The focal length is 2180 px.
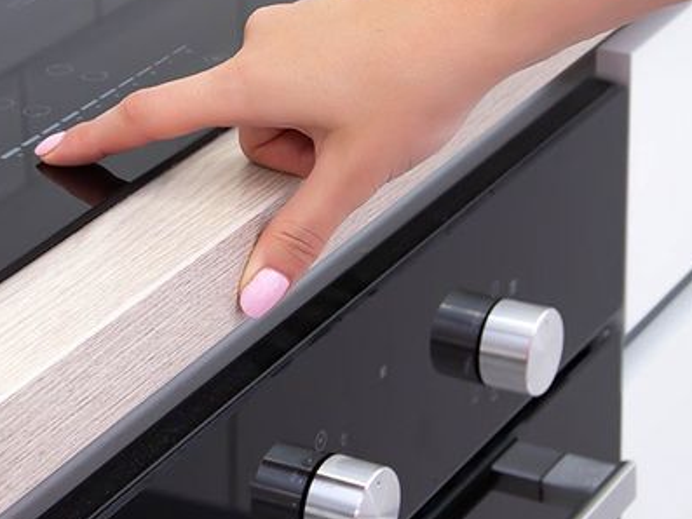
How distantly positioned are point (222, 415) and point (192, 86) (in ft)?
0.40

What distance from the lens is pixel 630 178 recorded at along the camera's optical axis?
105 cm

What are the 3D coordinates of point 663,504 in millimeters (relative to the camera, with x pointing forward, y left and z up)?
(1180, -165, -128)

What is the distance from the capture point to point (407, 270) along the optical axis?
0.88 m

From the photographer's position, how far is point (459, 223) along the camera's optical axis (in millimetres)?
918

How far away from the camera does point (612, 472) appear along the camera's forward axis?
108 cm

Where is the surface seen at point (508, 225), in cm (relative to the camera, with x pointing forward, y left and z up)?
(96, -7, 1)

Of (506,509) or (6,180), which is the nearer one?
(6,180)

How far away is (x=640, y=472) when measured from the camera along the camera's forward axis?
3.75 feet

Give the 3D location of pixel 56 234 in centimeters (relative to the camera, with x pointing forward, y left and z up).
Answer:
(75, 10, 1)

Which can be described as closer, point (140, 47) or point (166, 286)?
point (166, 286)

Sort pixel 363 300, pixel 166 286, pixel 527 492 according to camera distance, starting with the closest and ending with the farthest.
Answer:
pixel 166 286 < pixel 363 300 < pixel 527 492

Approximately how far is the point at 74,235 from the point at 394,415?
0.20 meters

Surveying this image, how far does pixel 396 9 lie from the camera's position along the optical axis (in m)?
0.81

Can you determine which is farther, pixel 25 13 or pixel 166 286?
pixel 25 13

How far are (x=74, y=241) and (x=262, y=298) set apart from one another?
69 mm

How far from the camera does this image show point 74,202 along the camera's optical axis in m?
0.77

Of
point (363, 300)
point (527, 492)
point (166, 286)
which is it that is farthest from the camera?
point (527, 492)

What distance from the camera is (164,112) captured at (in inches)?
31.1

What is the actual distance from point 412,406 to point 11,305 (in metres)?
0.25

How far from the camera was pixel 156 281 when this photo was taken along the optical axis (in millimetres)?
719

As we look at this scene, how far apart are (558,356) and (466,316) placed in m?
0.05

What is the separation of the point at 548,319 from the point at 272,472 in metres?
0.17
